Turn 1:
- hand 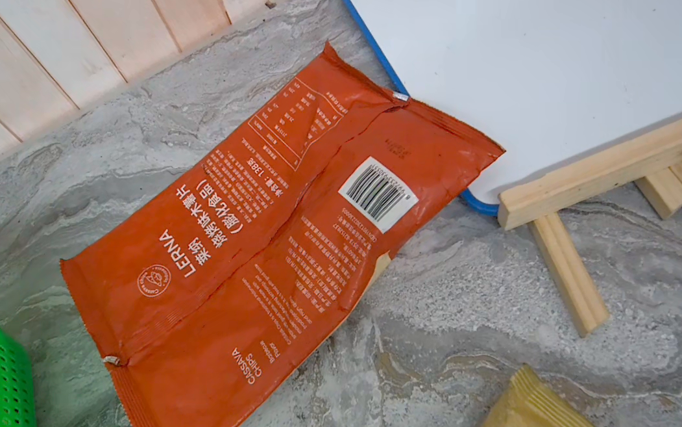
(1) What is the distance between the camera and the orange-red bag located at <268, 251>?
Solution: 324 mm
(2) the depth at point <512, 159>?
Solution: 310 mm
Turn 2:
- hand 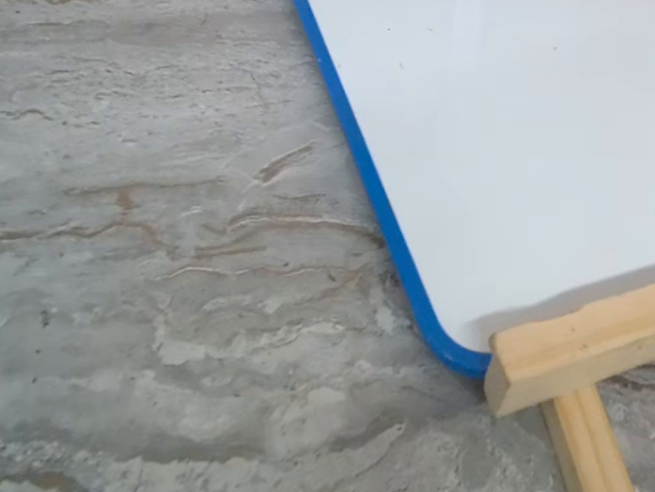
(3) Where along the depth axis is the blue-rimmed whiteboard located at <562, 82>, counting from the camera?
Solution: 253 mm
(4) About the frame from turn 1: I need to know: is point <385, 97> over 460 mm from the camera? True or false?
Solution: false
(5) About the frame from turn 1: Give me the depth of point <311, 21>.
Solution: 456 mm
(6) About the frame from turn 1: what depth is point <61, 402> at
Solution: 296 mm
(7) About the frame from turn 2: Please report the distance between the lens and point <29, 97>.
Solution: 265 mm
